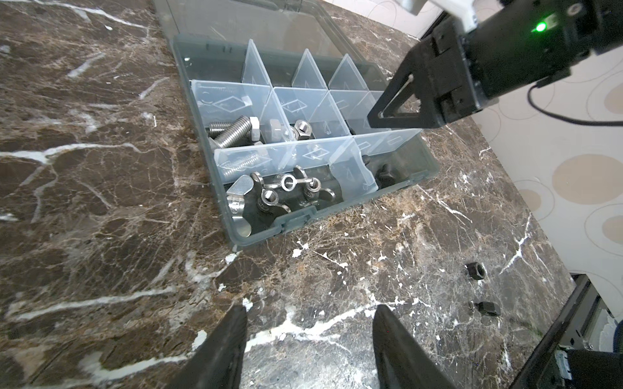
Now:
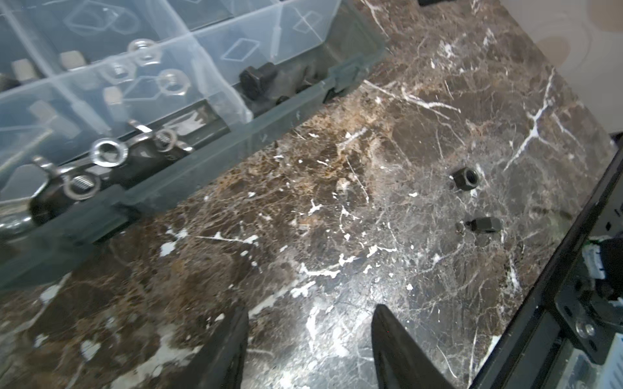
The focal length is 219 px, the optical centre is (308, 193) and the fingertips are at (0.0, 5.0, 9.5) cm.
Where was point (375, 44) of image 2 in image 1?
[432, 165]
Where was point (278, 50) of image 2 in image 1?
[373, 149]
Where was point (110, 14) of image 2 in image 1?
[299, 107]
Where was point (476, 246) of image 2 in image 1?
[482, 323]
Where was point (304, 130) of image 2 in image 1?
[379, 203]
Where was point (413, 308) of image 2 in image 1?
[440, 355]
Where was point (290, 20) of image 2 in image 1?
[389, 138]
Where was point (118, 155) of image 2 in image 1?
[291, 185]
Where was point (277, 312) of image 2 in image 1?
[356, 323]
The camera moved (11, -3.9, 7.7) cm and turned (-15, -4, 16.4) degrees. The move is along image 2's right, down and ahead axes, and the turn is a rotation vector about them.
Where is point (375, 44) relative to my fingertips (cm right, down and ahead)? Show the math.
Same point in image 1: (432, 165)
Lens distortion: small
With the camera's turn undone = (432, 165) rotated by (15, 4, -16.4) degrees = (443, 59)
Disparity in x = 443 - 375 = 68 px
Pixels from centre = 443 - 308 = 135 px
Depth = (focal length × move right - pixels from centre × move ahead) / disparity = (219 × 11 - 135 × 7.7) / 68 = (2409 - 1039.5) / 68 = 1369.5 / 68 = 20.1 cm
Right of the camera ≈ 6.2 cm
Down from the camera ≈ -12.8 cm
From the fingertips = (right, down, depth) - fingertips = (6.2, -12.8, 20.1) - (0.0, 5.0, 9.5) = (6.2, -17.8, 10.6) cm
Between the fingers? no
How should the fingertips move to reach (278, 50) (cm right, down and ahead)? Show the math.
Same point in image 1: (373, 149)
Lens distortion: small
With the camera's turn undone = (373, 149) rotated by (15, 4, -16.4) degrees = (372, 61)
Disparity in x = 372 - 278 = 94 px
Pixels from centre = 372 - 308 = 64 px
Depth = (focal length × move right - pixels from centre × move ahead) / disparity = (219 × 11 - 64 × 7.7) / 94 = (2409 - 492.8) / 94 = 1916.2 / 94 = 20.4 cm
Right of the camera ≈ -2.8 cm
Down from the camera ≈ -12.5 cm
From the fingertips = (right, down, depth) - fingertips = (-2.8, -12.5, 20.4) - (0.0, 5.0, 9.5) = (-2.8, -17.5, 10.9) cm
Between the fingers? no
